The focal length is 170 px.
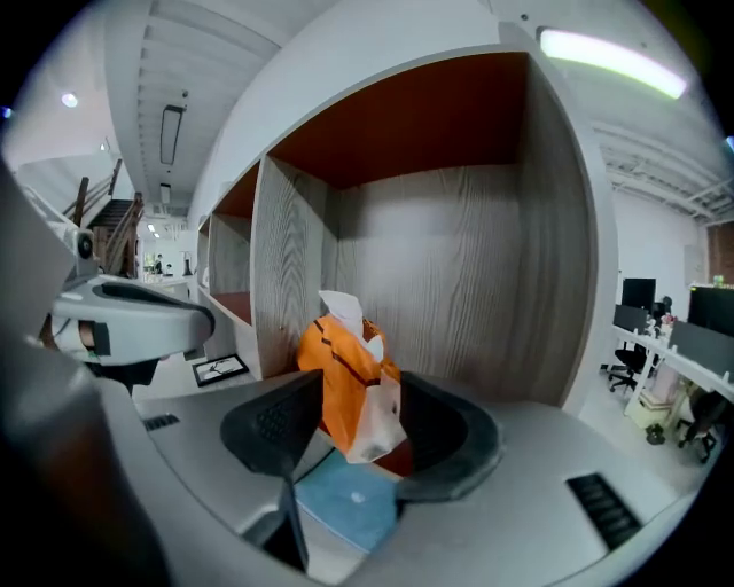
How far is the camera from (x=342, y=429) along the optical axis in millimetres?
104

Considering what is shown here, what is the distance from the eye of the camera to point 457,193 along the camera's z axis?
16.8 centimetres

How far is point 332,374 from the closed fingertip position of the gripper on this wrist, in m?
0.038

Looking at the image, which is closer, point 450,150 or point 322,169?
point 450,150

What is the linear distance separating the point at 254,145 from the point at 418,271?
2.343 feet

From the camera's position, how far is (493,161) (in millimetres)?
134

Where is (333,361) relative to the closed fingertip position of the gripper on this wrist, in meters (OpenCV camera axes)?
(-0.019, 0.007, 0.030)

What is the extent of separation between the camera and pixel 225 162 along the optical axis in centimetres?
62.8

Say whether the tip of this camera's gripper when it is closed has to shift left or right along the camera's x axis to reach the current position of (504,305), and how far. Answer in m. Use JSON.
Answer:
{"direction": "right", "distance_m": 0.150}

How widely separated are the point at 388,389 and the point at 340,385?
0.038m

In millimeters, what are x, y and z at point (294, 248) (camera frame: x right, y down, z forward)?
(-88, -51, 204)

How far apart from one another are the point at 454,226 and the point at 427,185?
63 mm

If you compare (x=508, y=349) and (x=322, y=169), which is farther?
(x=322, y=169)

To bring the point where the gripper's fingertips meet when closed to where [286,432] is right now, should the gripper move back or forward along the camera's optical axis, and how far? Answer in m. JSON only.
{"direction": "back", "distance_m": 0.047}

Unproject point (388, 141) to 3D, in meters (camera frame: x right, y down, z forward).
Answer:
(0.023, -0.144, 0.138)

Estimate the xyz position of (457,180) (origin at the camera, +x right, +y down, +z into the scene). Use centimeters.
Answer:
(10.5, -12.4, 16.6)

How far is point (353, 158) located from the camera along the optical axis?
171mm

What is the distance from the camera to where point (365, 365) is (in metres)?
0.127

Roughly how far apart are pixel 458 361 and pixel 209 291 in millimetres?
519

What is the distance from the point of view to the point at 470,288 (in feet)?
0.557

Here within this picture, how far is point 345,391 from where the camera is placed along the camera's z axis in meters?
0.115

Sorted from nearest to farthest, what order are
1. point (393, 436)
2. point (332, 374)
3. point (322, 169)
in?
point (393, 436) < point (332, 374) < point (322, 169)

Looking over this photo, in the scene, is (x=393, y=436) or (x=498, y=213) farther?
(x=498, y=213)

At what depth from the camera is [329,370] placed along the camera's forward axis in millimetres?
137

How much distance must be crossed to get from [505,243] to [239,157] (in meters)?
0.912

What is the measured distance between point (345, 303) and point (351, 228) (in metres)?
0.148

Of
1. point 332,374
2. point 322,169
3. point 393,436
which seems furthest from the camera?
point 322,169
